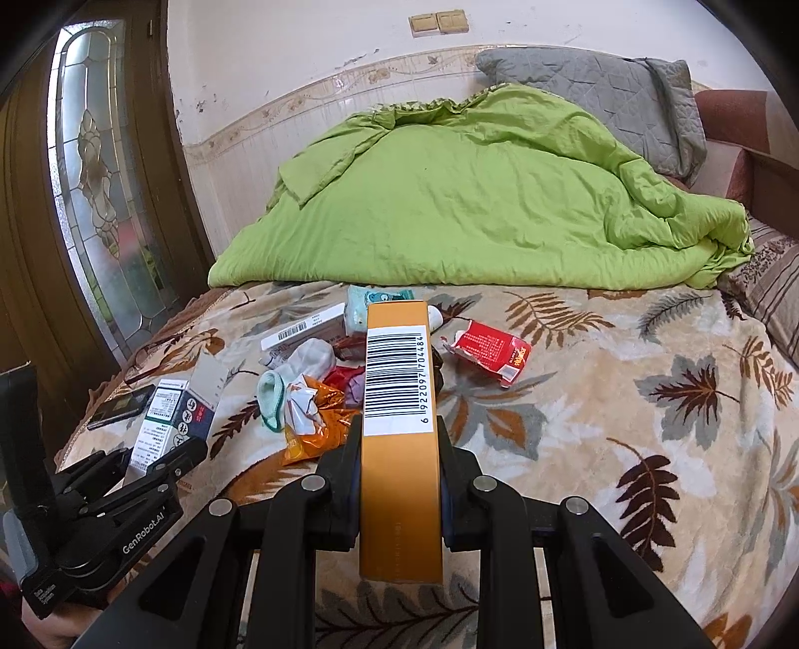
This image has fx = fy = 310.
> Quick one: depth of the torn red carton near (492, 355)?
Approx. 31.5 cm.
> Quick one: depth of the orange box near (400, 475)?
Approx. 8.5 cm.
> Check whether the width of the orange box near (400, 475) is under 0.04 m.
Yep.
